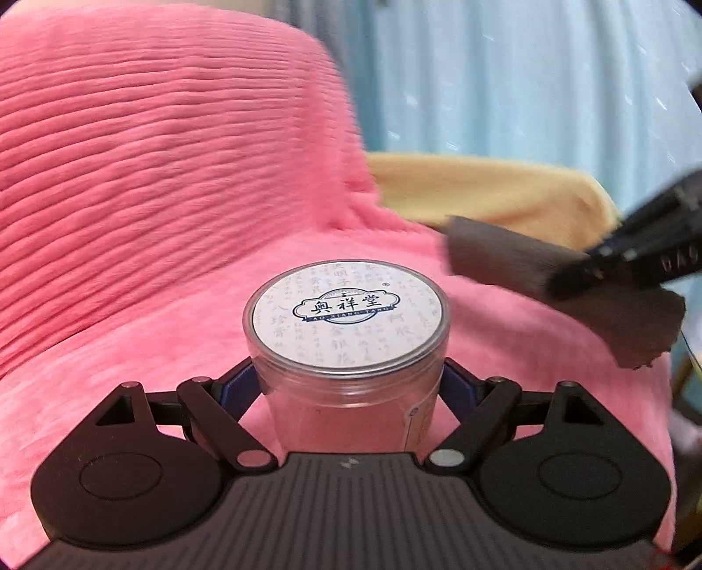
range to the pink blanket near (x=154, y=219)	334 millimetres
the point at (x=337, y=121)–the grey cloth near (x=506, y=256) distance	482 millimetres
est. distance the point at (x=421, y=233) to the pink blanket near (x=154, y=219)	397 millimetres
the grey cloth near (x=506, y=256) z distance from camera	214 millimetres
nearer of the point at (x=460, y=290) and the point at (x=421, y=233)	The point at (x=460, y=290)
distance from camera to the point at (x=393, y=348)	110 millimetres
